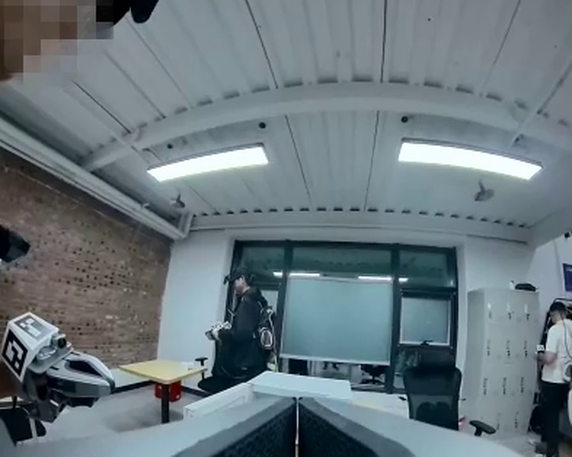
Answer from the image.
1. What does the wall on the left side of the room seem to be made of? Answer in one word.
Brick
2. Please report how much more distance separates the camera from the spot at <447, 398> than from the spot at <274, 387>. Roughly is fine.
approx. 0.4 m
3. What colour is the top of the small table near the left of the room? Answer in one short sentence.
The table top is yellow.
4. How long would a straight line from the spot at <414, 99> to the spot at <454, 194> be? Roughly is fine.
approx. 1.7 m
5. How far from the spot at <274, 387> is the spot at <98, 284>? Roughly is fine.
approx. 3.0 m
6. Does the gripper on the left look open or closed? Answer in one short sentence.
The gripper on the left looks closed.
